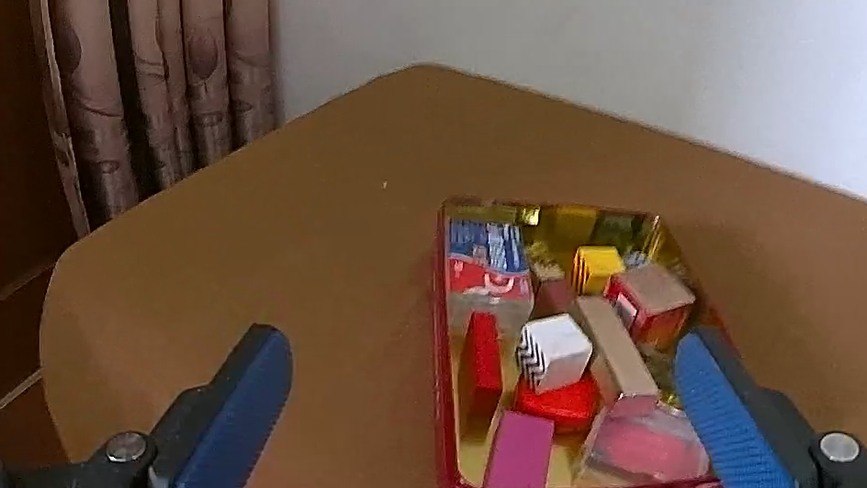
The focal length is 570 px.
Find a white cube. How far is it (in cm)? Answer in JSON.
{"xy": [555, 350], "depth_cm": 31.4}
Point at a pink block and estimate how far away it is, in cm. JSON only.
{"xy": [519, 459], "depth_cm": 28.0}
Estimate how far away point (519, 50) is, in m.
0.810
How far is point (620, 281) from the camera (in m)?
0.383
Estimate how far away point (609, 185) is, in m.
0.594
